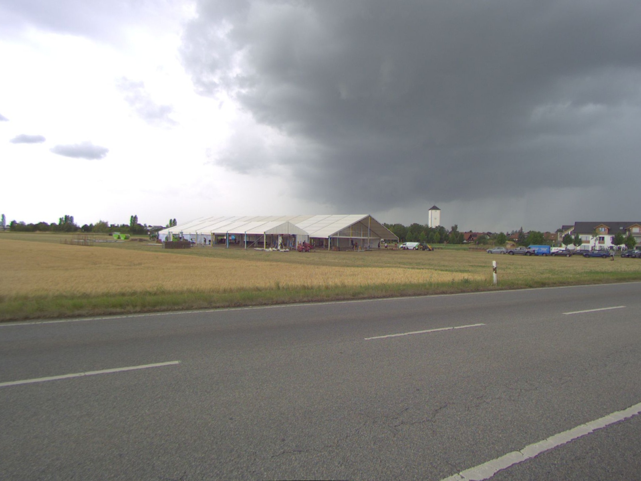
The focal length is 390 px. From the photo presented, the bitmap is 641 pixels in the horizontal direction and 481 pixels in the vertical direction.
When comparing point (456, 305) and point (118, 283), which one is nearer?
point (456, 305)

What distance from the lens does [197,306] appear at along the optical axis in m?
9.10

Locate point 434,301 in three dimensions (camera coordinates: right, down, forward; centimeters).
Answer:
(309, 159, 1080)

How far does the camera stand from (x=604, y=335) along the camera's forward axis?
682 cm

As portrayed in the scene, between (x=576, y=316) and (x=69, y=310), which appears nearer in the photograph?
(x=69, y=310)

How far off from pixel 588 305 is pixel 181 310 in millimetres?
10104

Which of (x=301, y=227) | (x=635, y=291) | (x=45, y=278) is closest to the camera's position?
(x=45, y=278)

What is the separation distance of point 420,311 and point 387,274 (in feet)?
35.8

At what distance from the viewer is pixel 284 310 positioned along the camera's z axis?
343 inches

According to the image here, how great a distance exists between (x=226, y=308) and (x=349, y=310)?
9.27 feet

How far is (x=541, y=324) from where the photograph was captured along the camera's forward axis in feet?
25.4

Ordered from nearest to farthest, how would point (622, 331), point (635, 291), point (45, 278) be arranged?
point (622, 331) → point (45, 278) → point (635, 291)

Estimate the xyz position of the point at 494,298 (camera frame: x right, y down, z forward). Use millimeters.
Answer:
(4981, 1600, 11373)

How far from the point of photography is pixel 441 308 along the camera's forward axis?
9502 millimetres

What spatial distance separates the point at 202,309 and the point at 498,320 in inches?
242

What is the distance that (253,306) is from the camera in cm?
912

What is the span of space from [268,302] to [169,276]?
7082 mm

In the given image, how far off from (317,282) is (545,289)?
8.15 metres

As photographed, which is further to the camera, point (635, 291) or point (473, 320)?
point (635, 291)

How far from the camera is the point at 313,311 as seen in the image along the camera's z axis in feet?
28.9

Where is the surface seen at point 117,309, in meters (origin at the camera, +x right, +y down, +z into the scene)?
(-4.36, 1.42, 8.36)

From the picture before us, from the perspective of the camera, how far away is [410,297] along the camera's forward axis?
11.4 metres

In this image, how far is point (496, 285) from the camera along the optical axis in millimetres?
14902
